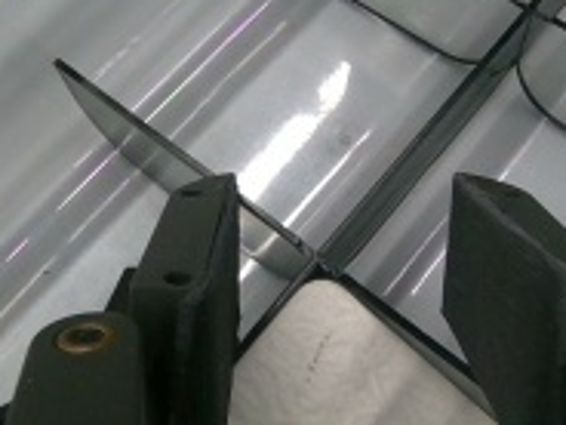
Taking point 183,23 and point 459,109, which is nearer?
point 459,109

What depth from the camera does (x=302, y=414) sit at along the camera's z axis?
0.300ft

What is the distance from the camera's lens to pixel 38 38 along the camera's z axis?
0.501 ft

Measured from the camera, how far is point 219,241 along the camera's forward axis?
75mm

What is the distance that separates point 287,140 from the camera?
137mm

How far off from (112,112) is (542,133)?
84 mm

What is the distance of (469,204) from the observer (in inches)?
3.24

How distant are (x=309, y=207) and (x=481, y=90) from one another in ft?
0.131

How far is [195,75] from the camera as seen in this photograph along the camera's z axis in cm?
14.5

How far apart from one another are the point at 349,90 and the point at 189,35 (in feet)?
0.126

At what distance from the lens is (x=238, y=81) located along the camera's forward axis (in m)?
0.144

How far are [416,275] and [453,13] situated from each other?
0.052 metres

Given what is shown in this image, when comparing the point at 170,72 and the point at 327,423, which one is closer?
the point at 327,423

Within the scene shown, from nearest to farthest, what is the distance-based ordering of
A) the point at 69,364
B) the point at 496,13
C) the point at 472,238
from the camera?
the point at 69,364 → the point at 472,238 → the point at 496,13

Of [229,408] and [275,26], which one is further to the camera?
[275,26]

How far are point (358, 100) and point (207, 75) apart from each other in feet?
0.108

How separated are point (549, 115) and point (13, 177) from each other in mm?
110

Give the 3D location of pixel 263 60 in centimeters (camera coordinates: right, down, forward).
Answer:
(-0.4, -3.3, 14.5)

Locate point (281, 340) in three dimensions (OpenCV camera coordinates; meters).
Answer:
(0.000, 0.018, 0.094)

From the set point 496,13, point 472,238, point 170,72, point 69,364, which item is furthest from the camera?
point 170,72

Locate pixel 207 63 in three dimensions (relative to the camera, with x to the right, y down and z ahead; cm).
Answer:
(-1.6, -3.2, 14.6)

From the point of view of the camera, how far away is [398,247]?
126 millimetres

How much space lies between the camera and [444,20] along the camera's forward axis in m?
0.133
